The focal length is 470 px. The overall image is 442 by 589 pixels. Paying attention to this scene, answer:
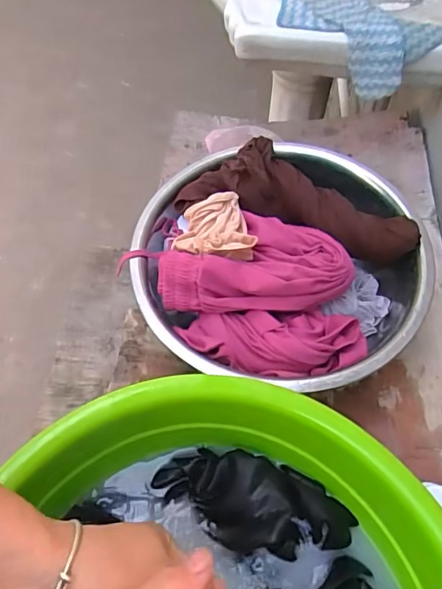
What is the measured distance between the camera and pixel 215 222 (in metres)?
0.58

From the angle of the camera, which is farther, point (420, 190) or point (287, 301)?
point (420, 190)

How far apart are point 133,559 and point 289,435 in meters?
0.20

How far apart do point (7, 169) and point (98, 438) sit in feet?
4.92

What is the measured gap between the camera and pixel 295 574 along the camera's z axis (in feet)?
1.45

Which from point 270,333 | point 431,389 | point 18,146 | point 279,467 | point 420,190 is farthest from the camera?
point 18,146

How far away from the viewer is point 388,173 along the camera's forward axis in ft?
2.54

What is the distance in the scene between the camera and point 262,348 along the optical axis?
1.777ft

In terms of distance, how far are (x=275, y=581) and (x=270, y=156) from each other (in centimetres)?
46.4

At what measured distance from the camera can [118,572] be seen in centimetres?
28.4

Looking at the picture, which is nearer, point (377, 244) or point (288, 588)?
point (288, 588)

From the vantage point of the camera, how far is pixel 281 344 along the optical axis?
540 millimetres

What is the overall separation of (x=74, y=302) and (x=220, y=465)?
42.3 cm

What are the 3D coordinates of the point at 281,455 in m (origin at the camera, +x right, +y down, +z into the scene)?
(0.058, 0.154, 0.478)

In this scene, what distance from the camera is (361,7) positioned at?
0.61 meters

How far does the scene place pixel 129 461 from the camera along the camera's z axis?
470 mm

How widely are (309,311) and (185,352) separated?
16.0 cm

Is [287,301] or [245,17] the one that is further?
[245,17]

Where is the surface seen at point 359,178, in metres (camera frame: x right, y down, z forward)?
(0.185, -0.156, 0.628)

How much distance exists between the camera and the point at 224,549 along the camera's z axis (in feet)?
1.47

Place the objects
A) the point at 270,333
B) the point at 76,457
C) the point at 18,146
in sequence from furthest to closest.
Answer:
the point at 18,146, the point at 270,333, the point at 76,457

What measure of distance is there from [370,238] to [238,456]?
30.6 centimetres

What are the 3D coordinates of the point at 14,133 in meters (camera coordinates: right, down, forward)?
(-0.766, -0.598, 1.681)
